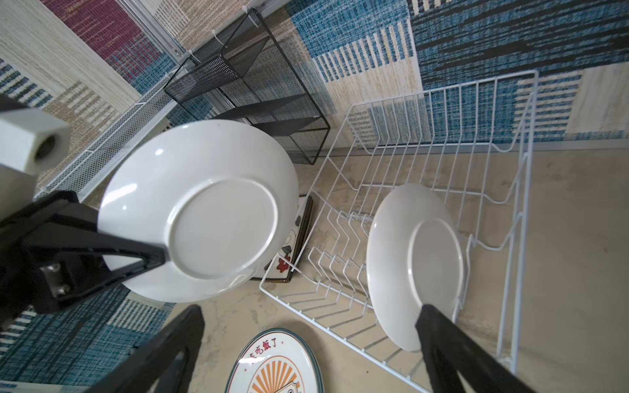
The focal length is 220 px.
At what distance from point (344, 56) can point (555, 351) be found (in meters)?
0.54

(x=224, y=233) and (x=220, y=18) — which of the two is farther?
(x=220, y=18)

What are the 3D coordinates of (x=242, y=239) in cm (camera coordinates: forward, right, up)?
(24.0, -7.5, -4.5)

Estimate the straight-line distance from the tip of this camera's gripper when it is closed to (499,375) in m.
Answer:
0.06

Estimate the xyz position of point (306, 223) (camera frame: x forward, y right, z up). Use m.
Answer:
(0.551, -0.011, -0.066)

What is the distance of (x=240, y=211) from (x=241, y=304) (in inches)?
16.27

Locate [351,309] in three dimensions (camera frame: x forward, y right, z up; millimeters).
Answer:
(408, 74, -199)

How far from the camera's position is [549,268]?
30.2 centimetres

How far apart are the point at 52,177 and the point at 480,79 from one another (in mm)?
933

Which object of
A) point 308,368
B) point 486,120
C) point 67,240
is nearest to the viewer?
point 67,240

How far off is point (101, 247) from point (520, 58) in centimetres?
56.7

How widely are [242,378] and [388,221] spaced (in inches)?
15.93

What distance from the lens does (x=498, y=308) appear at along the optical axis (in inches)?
12.04

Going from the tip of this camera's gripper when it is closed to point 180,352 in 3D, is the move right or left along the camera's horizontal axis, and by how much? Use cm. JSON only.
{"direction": "left", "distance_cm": 4.9}

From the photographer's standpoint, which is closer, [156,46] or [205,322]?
[205,322]

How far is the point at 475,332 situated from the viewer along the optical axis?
0.999ft

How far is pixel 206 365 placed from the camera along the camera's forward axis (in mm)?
502

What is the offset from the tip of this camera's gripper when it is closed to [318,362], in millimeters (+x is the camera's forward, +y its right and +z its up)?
(293, 12, -224)

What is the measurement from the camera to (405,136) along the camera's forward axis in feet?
1.79

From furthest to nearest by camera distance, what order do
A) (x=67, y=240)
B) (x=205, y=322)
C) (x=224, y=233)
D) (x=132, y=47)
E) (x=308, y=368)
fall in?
1. (x=132, y=47)
2. (x=205, y=322)
3. (x=308, y=368)
4. (x=224, y=233)
5. (x=67, y=240)

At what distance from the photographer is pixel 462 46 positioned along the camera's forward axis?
1.190 feet

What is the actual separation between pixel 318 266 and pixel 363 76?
40.3 cm

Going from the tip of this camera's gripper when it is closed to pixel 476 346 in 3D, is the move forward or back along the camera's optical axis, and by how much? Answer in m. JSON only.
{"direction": "back", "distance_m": 0.024}

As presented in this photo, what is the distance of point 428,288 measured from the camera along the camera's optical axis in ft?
0.85

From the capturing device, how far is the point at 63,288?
0.550 ft

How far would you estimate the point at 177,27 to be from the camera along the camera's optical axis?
60.6cm

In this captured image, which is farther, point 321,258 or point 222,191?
point 321,258
